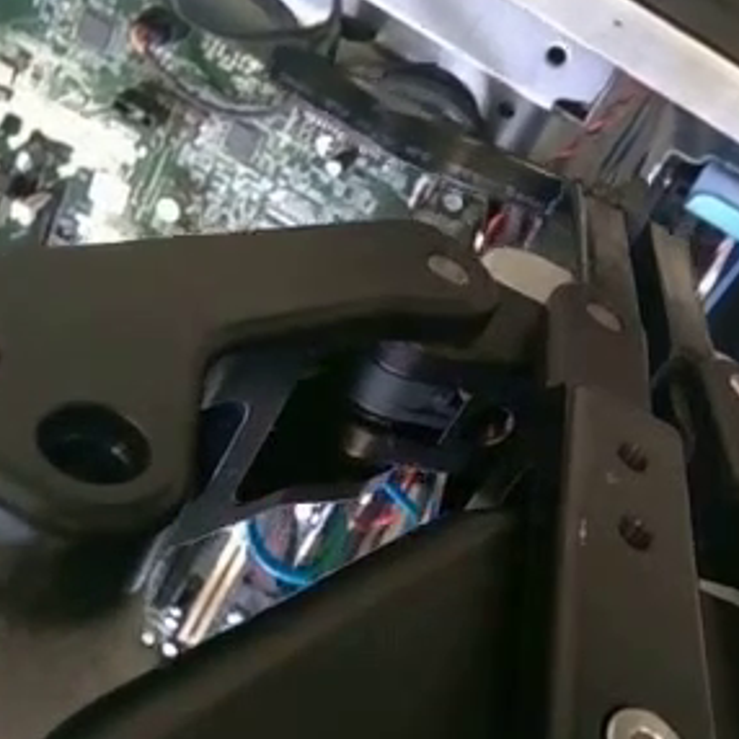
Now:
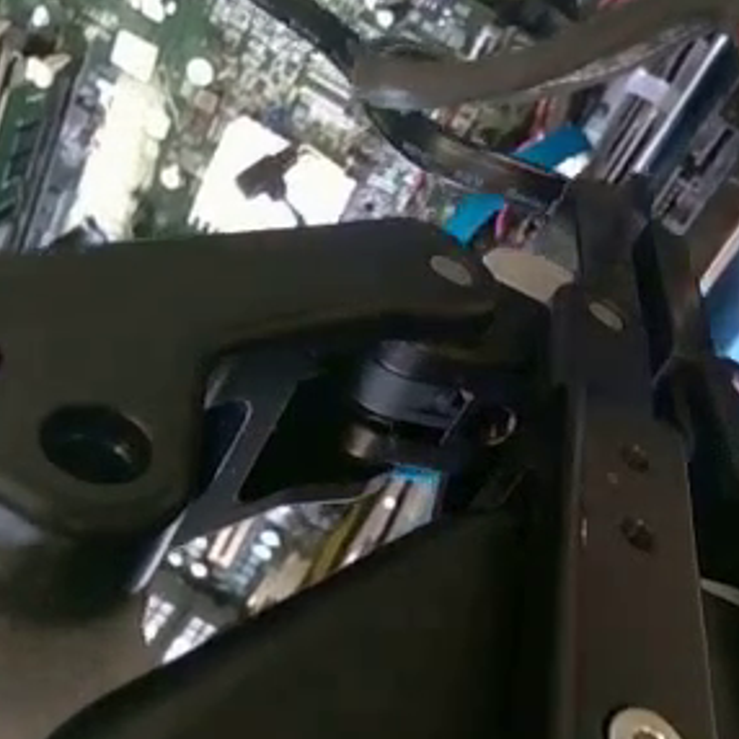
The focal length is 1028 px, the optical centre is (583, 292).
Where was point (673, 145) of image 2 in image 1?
hidden
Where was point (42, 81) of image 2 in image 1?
[24, 219]
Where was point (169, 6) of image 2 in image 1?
[140, 151]
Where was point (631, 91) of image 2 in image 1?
hidden
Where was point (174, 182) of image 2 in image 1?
hidden
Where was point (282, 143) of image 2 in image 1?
hidden
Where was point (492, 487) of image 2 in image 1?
on the gripper
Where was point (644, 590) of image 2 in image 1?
on the gripper
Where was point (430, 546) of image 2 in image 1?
on the gripper
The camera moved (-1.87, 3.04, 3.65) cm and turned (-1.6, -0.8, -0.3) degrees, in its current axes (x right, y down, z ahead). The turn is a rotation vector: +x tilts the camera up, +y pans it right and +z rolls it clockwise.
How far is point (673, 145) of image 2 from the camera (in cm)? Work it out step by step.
Match in image 1: hidden, so can't triangulate
Depth by eye ≈ 18.7 cm
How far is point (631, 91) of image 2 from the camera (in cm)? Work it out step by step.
Match in image 1: hidden, so can't triangulate
Depth by eye ≈ 23.0 cm
